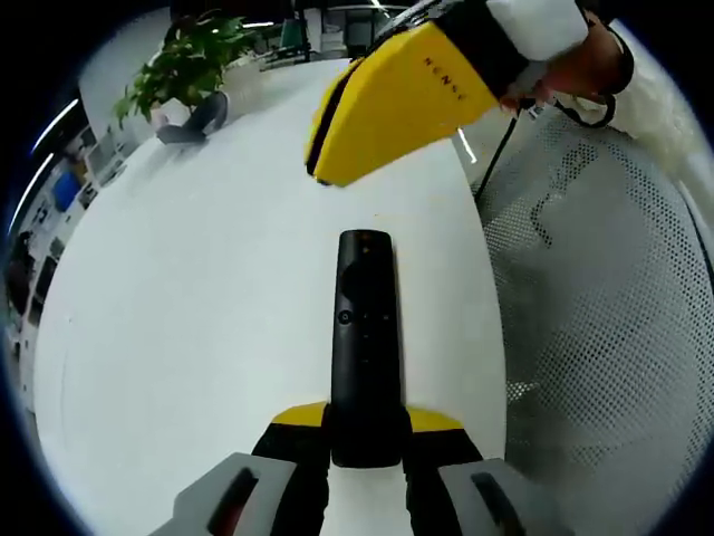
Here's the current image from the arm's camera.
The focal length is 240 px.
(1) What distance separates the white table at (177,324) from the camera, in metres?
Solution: The distance between the lens and the white table at (177,324) is 0.148 metres.
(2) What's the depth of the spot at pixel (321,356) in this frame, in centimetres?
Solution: The spot at pixel (321,356) has a depth from the camera of 14.1 centimetres.
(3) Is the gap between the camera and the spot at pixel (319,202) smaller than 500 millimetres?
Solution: yep
